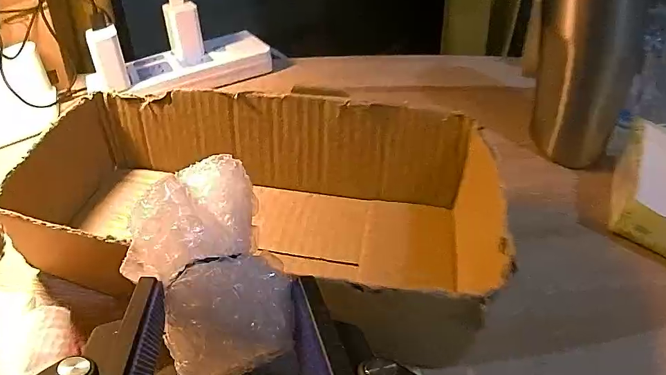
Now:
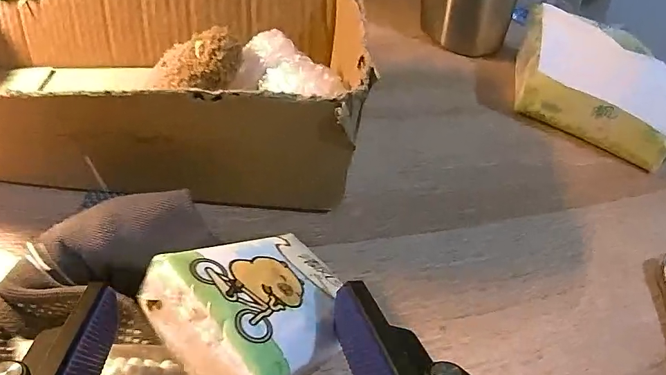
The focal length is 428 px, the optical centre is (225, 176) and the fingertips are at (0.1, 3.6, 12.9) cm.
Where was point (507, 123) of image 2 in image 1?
[602, 243]
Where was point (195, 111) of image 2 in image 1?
[352, 298]
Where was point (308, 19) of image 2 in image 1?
[435, 149]
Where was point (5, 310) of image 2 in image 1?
out of view
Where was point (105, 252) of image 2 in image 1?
out of view
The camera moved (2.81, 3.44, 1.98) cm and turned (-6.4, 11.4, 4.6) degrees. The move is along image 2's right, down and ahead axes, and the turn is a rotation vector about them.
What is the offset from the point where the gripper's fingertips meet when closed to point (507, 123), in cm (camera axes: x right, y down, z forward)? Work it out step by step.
In image 1: (602, 243)
Lens distortion: too large to triangulate
Depth by eye ≈ 22.0 cm
Right of the camera ≈ 17.4 cm
Down from the camera ≈ -3.2 cm
Offset = (right, down, depth) − fingertips = (17.4, -3.2, 22.0) − (0.1, 3.6, 12.9) = (17.3, -6.8, 9.1) cm
Is that point where the fingertips would close? no
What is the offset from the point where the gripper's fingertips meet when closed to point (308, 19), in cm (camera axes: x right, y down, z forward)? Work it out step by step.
In image 1: (435, 149)
Lens distortion: too large to triangulate
Depth by eye ≈ 23.9 cm
Right of the camera ≈ 4.9 cm
Down from the camera ≈ -9.3 cm
Offset = (right, down, depth) − fingertips = (4.9, -9.3, 23.9) − (0.1, 3.6, 12.9) = (4.8, -12.9, 11.0) cm
Is that point where the fingertips would close? no
